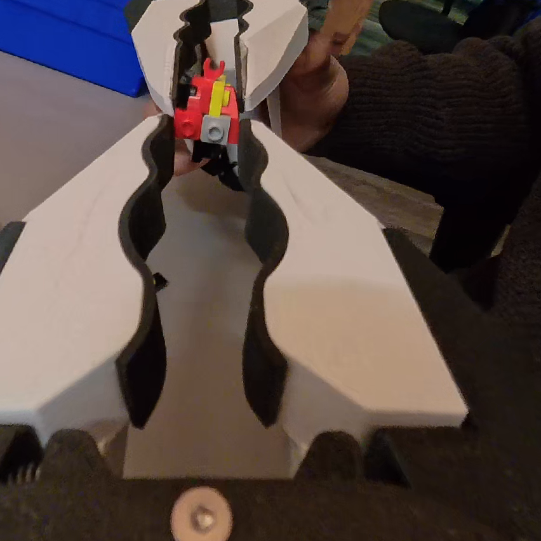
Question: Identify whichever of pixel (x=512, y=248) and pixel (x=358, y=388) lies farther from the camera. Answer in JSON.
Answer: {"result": "pixel (x=512, y=248)"}

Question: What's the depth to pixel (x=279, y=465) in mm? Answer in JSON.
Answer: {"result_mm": 254}

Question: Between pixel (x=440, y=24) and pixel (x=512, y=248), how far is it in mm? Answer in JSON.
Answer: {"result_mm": 2229}

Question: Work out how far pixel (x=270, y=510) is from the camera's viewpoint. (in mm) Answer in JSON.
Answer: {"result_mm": 57}

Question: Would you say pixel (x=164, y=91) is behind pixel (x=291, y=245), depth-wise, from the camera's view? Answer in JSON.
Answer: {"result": true}

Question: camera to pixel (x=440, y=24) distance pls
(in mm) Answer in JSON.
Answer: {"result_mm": 2157}

